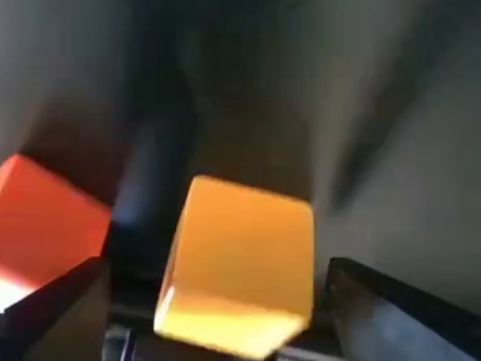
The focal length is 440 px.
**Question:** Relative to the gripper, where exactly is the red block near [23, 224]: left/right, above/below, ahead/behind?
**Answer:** left 4.7 centimeters / up 1.3 centimeters / forward 0.0 centimeters

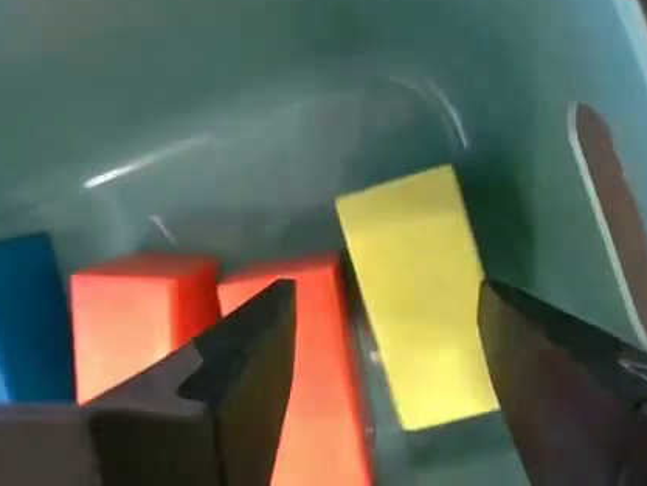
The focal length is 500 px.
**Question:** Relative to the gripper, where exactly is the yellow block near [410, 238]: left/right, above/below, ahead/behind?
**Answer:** right 0.5 centimeters / up 1.0 centimeters / forward 1.1 centimeters

